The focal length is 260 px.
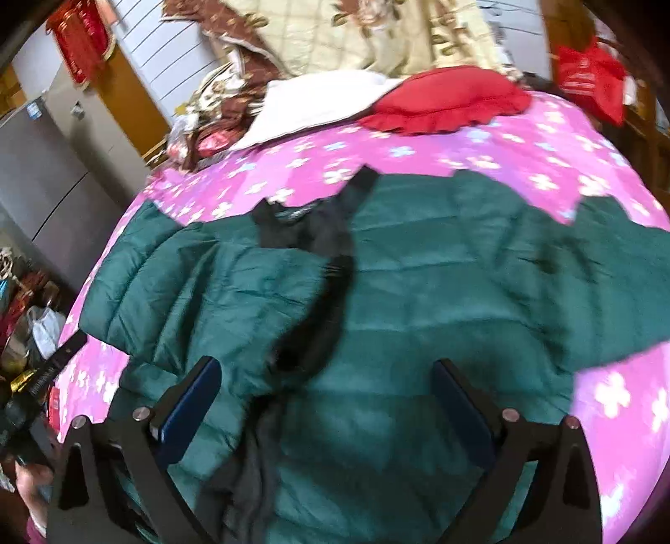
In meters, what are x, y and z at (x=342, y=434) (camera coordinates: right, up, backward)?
(0.012, -0.091, -0.139)

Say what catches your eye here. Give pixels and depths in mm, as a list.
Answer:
- red frilled cushion (448, 101): 335 mm

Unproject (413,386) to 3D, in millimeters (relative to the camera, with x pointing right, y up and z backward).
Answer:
(56, -62, -143)

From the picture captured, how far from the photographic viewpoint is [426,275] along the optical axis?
0.614 feet

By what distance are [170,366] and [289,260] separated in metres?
0.140

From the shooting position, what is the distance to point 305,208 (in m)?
0.289

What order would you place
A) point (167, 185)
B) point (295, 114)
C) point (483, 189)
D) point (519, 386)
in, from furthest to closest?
point (167, 185)
point (295, 114)
point (483, 189)
point (519, 386)

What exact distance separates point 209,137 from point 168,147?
0.861ft

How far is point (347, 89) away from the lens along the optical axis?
1.502ft

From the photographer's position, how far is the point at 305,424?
150 millimetres

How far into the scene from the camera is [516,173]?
0.245m

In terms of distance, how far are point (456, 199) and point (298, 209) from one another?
0.178m

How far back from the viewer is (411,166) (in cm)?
31.8

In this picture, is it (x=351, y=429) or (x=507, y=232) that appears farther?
(x=507, y=232)

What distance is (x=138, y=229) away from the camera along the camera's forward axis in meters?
0.212

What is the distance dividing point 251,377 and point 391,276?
0.131 meters

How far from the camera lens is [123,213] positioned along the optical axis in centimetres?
119.3

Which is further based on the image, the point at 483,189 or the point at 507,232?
the point at 483,189
